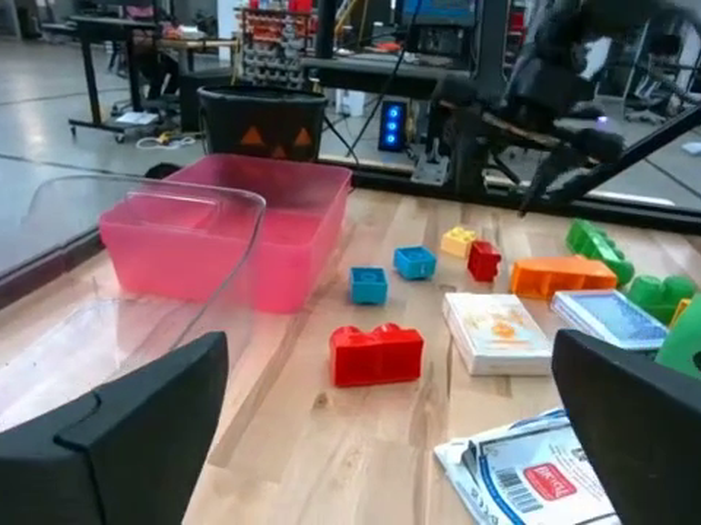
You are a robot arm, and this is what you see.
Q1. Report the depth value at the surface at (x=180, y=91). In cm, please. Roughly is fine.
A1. 361 cm

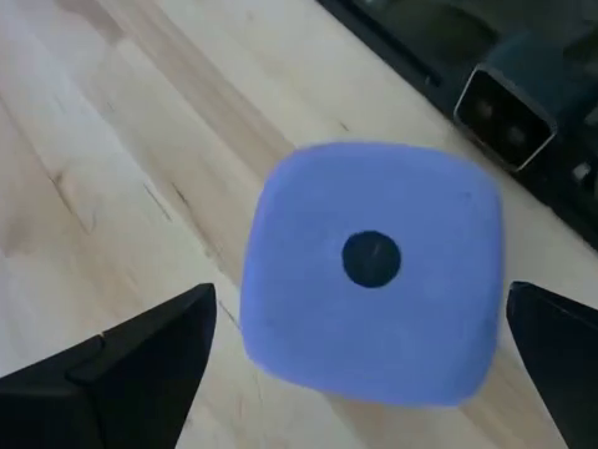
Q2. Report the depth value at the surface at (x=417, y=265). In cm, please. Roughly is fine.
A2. 12 cm

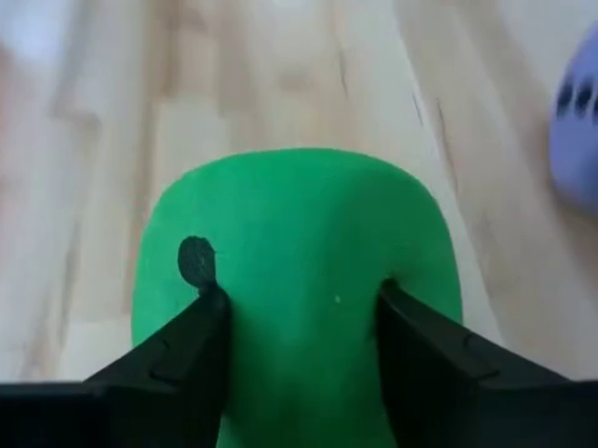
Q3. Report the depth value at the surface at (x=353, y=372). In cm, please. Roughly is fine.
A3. 9 cm

